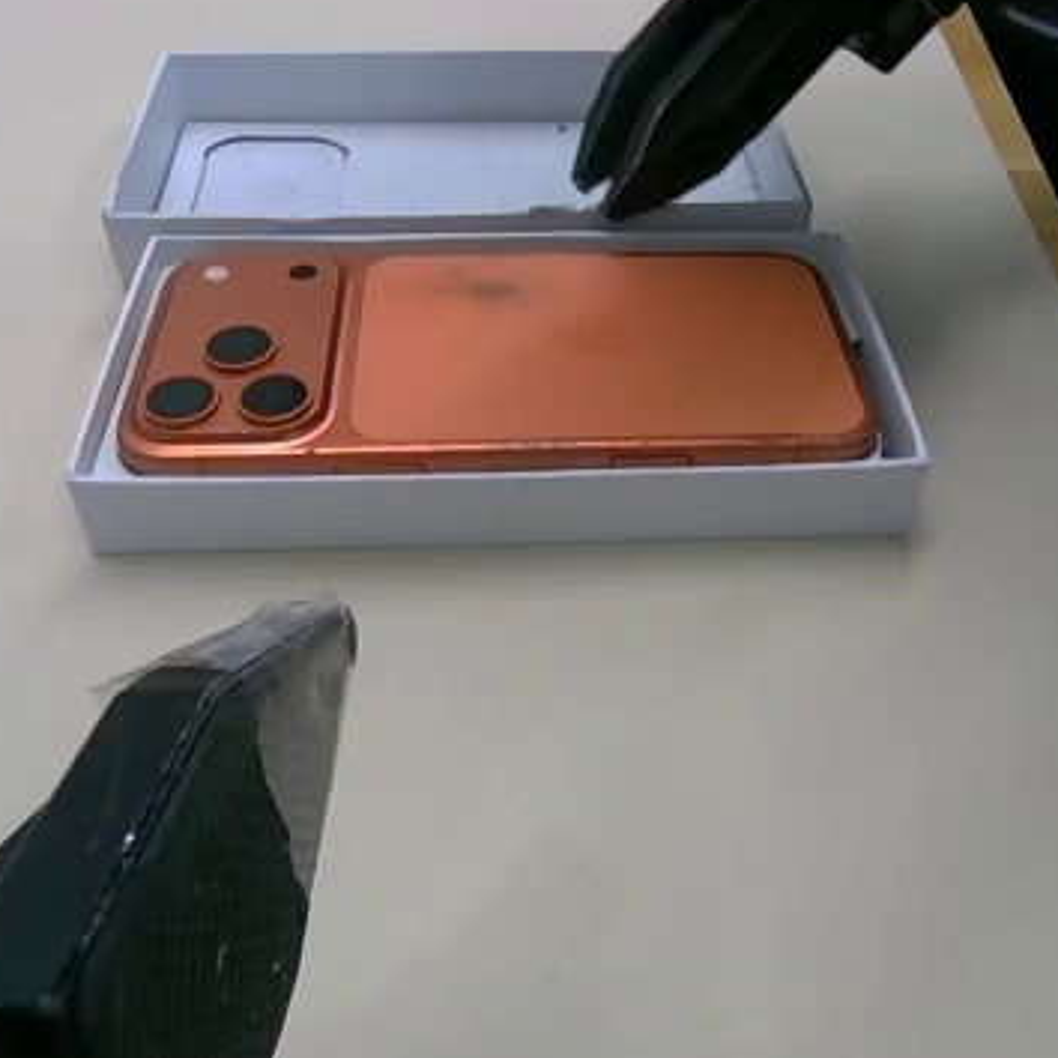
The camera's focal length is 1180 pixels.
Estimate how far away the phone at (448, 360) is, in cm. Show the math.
Real span ≈ 15.7 cm
Endpoints: (138, 360), (853, 360)
Apparent span = 853 - 138 = 715 px
Distance = focal length · real span / apparent span = 1180 · 15.7 / 715 = 25.9 cm
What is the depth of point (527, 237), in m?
0.288
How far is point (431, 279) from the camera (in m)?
0.276
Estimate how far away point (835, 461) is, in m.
0.254
